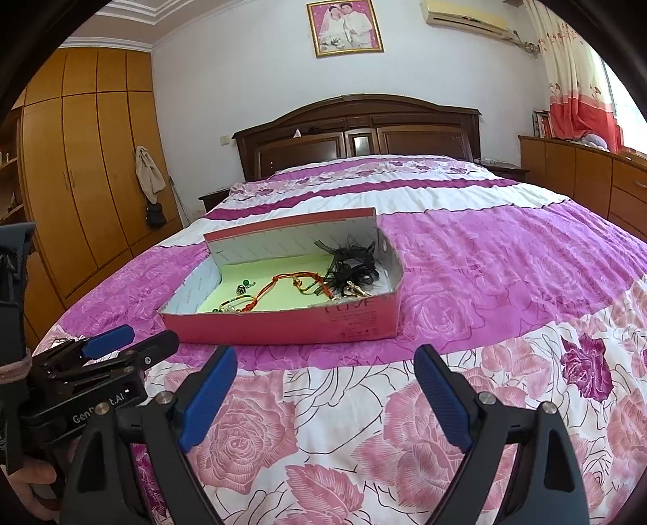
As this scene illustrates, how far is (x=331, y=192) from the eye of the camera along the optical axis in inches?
34.46

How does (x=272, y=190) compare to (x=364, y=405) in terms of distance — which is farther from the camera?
(x=272, y=190)

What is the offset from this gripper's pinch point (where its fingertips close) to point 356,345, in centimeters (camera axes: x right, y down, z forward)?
(2.9, 2.5, 10.0)

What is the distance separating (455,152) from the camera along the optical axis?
1.523 meters

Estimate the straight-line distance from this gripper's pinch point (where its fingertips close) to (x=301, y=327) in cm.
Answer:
10.0

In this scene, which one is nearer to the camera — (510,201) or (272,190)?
(510,201)

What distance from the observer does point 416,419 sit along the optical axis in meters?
0.149

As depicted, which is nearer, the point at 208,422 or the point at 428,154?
the point at 208,422

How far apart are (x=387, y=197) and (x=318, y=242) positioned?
44.2 cm

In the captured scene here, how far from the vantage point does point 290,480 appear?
125 mm

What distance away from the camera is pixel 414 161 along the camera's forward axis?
126.4 cm

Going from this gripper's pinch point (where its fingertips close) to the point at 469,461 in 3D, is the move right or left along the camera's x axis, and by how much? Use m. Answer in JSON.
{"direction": "right", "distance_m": 0.037}

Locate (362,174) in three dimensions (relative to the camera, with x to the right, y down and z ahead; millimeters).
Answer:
(194, -535, 1157)

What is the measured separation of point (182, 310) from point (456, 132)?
2085mm

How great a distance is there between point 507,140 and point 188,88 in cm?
294.3

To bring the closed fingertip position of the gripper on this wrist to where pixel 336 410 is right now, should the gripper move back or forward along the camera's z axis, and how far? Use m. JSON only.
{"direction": "forward", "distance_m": 0.044}

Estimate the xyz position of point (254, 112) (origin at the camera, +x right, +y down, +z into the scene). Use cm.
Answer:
(-57.8, -141.3, 167.6)

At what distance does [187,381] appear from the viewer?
7.7cm

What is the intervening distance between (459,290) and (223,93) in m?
2.367

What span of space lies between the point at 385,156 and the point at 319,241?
139.6 cm

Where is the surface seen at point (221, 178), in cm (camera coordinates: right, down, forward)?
(-94.4, -94.8, 201.0)

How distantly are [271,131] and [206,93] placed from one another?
809 mm

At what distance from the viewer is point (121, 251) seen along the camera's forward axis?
1526 millimetres

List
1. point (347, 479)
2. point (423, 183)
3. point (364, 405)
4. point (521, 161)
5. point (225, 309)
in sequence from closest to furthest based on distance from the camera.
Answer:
point (347, 479) < point (364, 405) < point (225, 309) < point (423, 183) < point (521, 161)

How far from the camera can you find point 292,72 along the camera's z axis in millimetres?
1467

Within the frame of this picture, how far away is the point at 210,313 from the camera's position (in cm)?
22.9

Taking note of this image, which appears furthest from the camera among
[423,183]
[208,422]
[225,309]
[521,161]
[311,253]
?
[521,161]
